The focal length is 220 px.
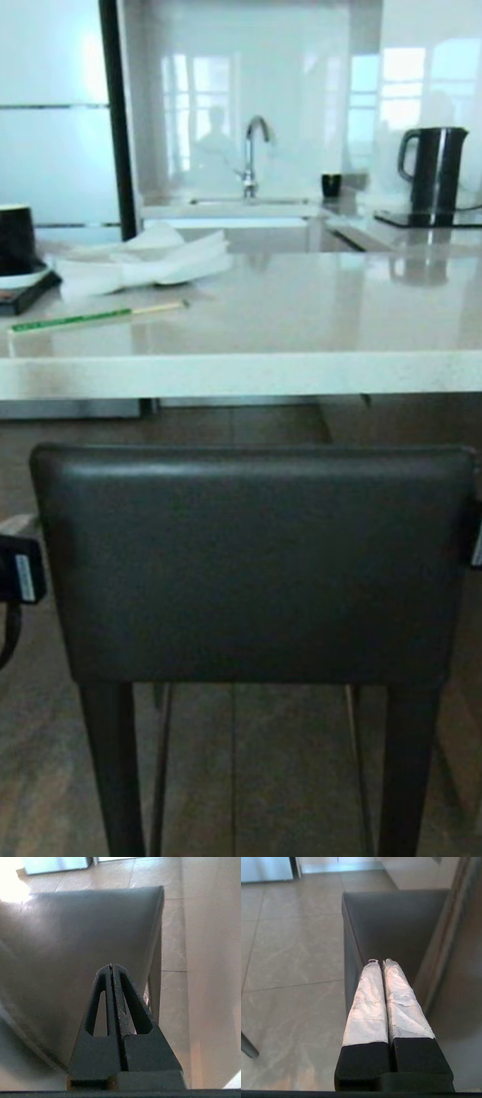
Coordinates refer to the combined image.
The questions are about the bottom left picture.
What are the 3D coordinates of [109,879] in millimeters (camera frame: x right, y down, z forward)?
(-86, -747, 1627)

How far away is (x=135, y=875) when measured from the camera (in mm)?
1607

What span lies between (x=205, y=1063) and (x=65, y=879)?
5.659 feet

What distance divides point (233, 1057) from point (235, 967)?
11.5 cm

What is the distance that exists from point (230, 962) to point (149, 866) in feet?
5.193

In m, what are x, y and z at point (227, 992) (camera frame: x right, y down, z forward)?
(0.152, 0.022, 0.326)

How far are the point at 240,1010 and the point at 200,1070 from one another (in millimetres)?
322

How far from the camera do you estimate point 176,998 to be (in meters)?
0.888

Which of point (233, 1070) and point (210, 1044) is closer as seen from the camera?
point (233, 1070)

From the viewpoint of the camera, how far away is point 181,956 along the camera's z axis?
1.025m

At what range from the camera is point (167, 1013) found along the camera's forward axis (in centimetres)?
84.8

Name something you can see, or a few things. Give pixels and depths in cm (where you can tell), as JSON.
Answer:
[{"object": "white panel", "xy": [240, 940], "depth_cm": 27.3}, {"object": "seat", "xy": [79, 934]}]

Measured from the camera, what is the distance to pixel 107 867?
5.787 feet

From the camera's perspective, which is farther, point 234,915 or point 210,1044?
point 210,1044

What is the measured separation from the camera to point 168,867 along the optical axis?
1.611m

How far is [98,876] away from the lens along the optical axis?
66.17 inches

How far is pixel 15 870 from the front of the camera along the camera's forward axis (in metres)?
1.998
